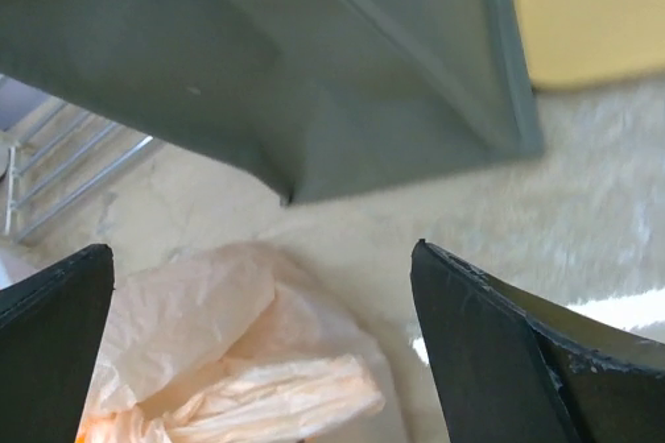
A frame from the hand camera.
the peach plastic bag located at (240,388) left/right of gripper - Left
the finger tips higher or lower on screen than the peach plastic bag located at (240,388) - Higher
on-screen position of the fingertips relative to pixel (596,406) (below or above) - Above
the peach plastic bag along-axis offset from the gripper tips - 1.0 cm
